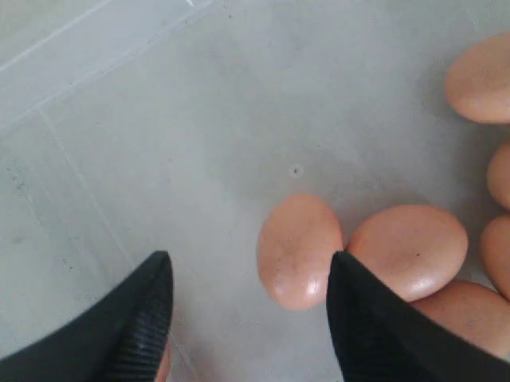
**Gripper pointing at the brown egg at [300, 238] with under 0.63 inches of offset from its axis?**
nope

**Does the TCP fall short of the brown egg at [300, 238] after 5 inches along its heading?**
nope

